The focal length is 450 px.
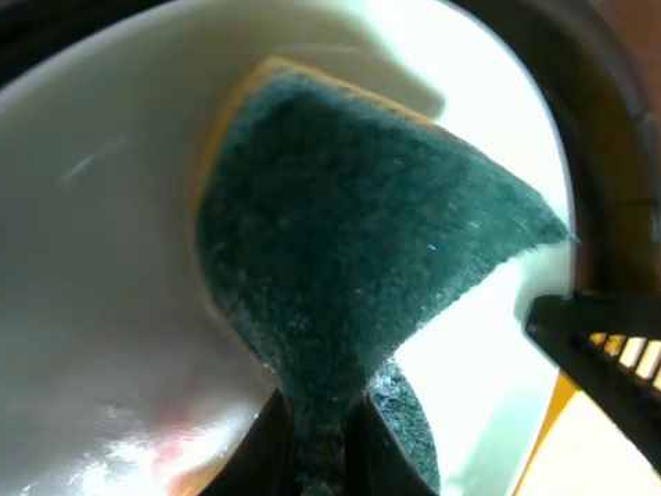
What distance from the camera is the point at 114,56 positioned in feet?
0.238

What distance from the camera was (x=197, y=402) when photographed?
0.100 metres

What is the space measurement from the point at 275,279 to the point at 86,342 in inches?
1.53

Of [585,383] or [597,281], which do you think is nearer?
[585,383]

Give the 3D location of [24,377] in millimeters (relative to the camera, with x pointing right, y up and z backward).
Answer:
(-59, -25, -84)

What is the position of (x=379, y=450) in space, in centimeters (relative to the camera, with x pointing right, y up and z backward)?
(0.7, -2.9, -6.5)

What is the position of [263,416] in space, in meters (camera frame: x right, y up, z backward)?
(-0.011, -0.029, -0.076)

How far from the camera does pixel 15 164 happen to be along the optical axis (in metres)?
0.070

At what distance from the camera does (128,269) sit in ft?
0.282

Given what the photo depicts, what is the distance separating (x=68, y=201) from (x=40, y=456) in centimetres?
5.3

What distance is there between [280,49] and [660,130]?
0.225 metres

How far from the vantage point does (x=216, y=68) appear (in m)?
0.083

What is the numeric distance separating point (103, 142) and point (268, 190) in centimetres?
3.2

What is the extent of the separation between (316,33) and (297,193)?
3.3 cm

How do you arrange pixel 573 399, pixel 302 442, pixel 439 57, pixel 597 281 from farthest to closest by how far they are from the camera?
pixel 597 281 → pixel 573 399 → pixel 439 57 → pixel 302 442

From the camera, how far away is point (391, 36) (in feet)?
0.337

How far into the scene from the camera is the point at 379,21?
0.326 ft

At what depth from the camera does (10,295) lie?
0.078m

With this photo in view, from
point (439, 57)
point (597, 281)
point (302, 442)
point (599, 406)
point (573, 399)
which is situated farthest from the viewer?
point (597, 281)

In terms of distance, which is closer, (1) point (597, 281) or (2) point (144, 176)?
(2) point (144, 176)

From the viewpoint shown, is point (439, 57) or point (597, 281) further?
point (597, 281)

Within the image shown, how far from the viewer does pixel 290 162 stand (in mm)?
94

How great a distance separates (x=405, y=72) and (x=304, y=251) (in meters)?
0.051
